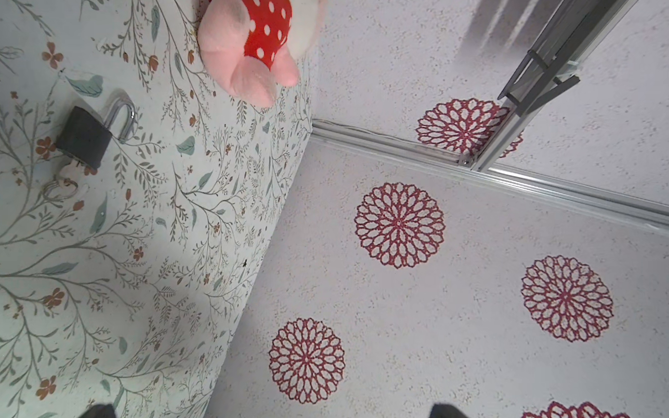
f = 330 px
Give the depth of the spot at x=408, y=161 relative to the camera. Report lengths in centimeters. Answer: 89.8 cm
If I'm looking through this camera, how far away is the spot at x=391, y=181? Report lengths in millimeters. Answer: 887 mm
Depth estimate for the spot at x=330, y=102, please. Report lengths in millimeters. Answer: 855 mm
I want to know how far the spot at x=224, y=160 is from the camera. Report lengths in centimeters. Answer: 42.1 cm
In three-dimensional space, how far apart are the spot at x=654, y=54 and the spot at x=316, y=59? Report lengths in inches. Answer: 20.8 in
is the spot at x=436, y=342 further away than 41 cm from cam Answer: yes
